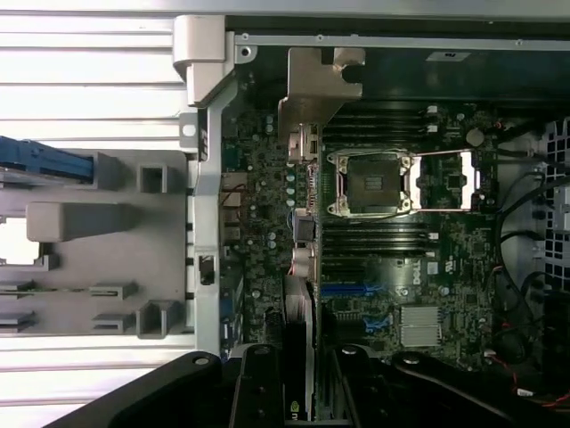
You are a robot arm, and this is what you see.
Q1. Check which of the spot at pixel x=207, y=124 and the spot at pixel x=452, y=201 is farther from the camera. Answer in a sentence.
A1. Checking the spot at pixel x=207, y=124 against the spot at pixel x=452, y=201, the farther from the camera turns out to be the spot at pixel x=452, y=201.

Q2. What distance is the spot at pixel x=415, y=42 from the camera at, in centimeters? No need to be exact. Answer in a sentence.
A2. The z-distance from the camera to the spot at pixel x=415, y=42 is 24 cm.

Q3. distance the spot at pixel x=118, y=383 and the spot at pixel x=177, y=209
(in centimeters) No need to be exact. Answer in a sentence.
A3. The real-world distance between the spot at pixel x=118, y=383 and the spot at pixel x=177, y=209 is approximately 21 cm.

